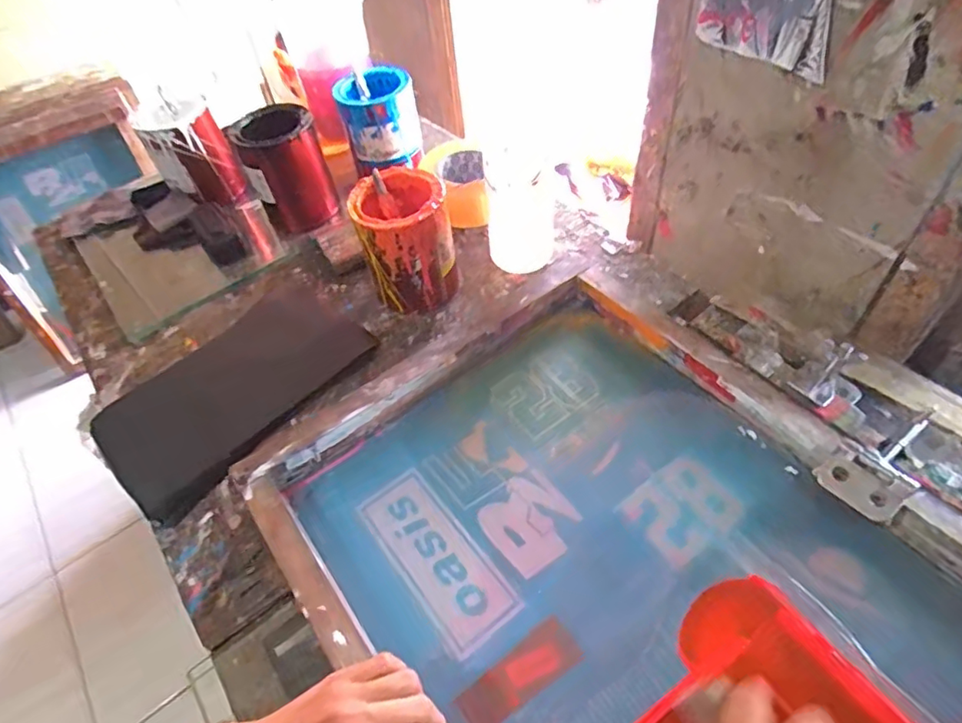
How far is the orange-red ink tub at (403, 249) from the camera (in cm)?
68.9
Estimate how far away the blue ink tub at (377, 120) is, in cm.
83.8
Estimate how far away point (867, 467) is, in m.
0.464
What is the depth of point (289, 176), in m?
0.754
